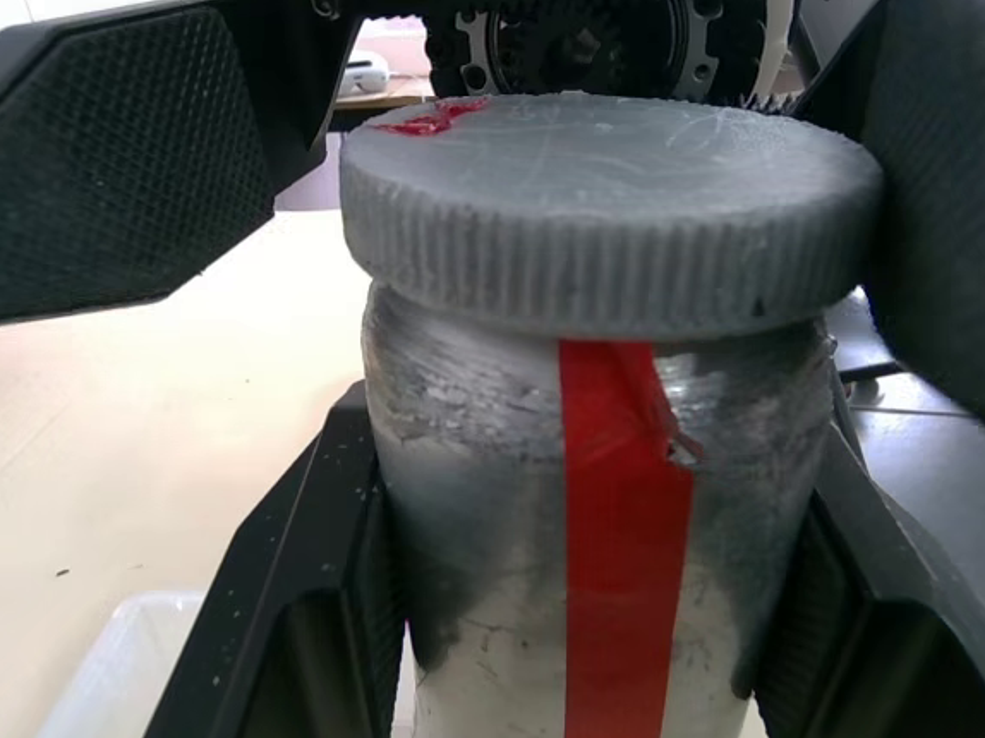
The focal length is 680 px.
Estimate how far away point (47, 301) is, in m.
0.059
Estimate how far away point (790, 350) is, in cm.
5.8
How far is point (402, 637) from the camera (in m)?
0.075
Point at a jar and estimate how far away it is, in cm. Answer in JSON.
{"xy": [598, 517], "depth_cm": 5.7}
